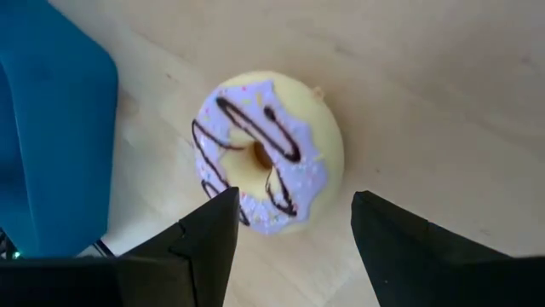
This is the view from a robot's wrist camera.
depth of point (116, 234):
321 mm.
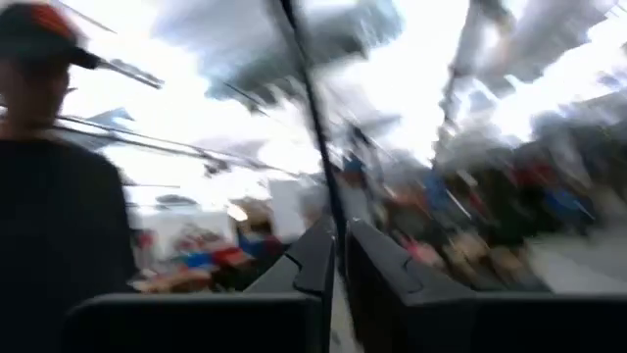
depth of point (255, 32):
2357 mm.
